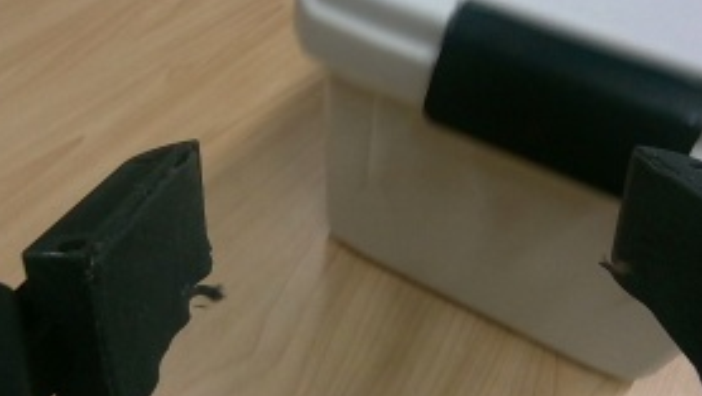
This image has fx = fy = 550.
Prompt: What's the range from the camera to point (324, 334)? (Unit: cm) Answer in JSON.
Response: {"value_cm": 24.4}

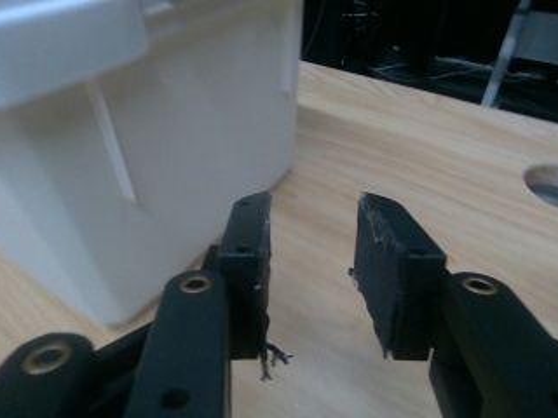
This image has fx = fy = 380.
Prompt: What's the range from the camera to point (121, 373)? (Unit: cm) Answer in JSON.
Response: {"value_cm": 6.5}

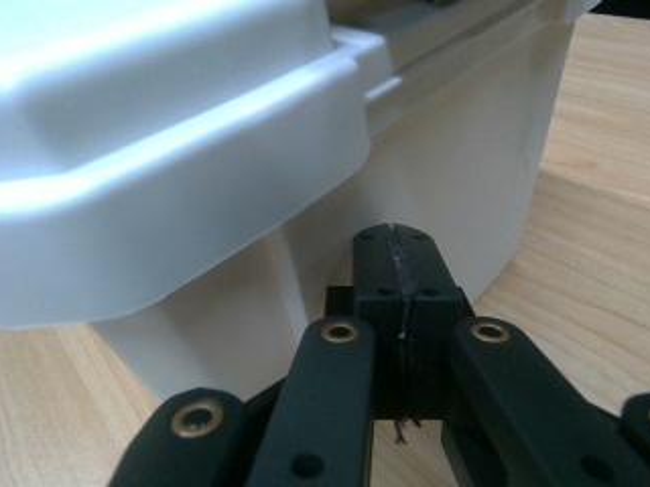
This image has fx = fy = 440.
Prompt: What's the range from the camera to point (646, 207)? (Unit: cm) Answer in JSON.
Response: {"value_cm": 21.6}

